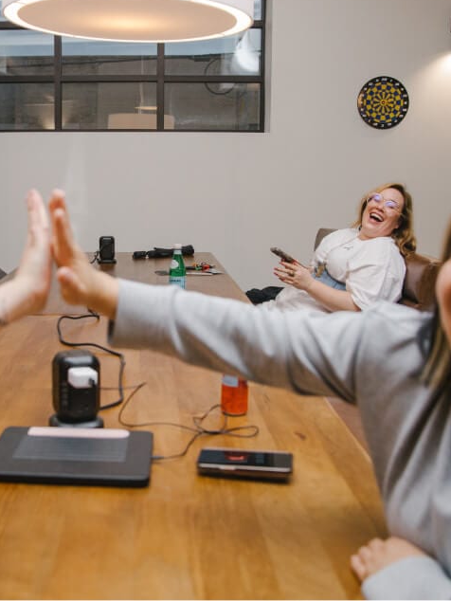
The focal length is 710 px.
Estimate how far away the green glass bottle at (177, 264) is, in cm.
326.6
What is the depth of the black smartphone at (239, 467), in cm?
120.6
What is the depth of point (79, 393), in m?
1.375
